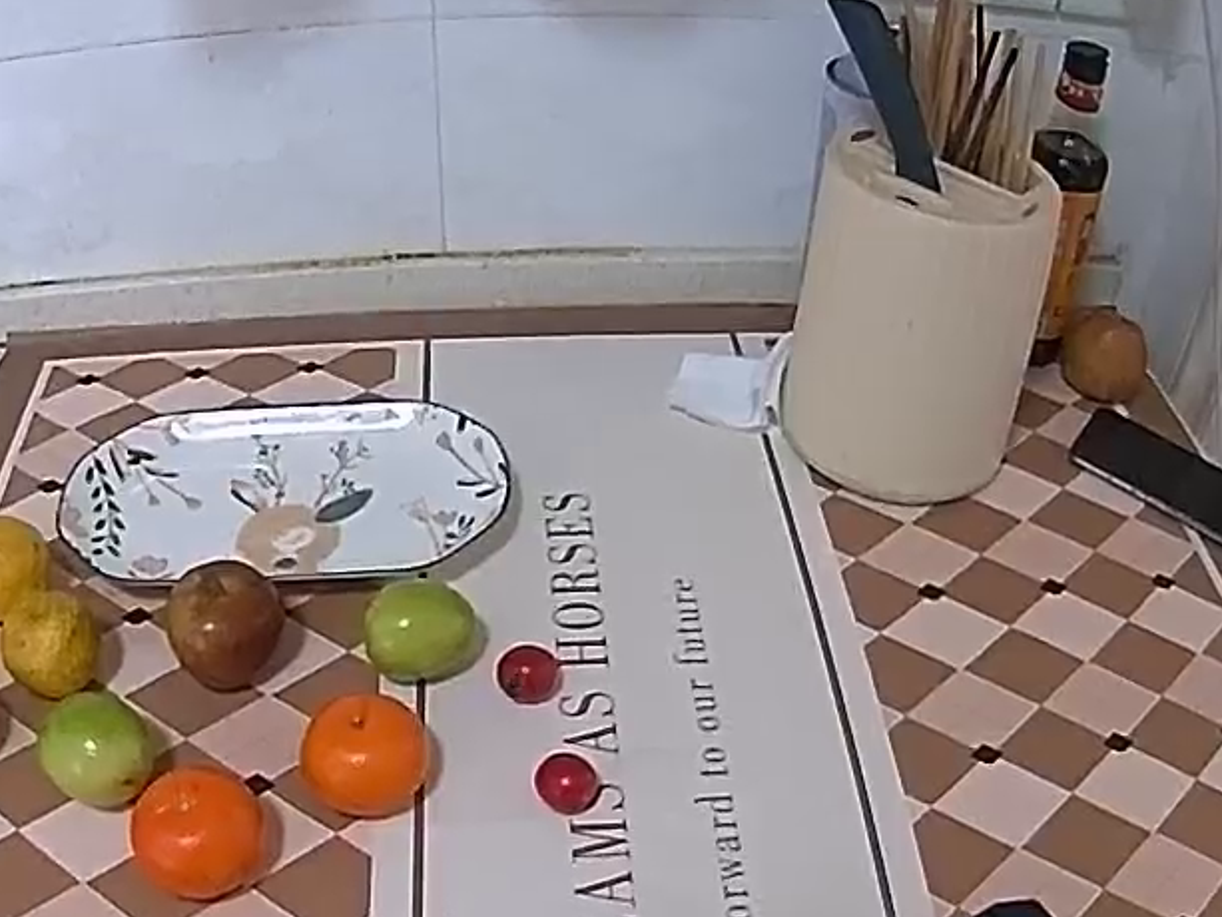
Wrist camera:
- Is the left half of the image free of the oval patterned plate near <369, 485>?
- No
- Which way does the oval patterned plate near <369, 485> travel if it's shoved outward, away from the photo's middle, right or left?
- Left
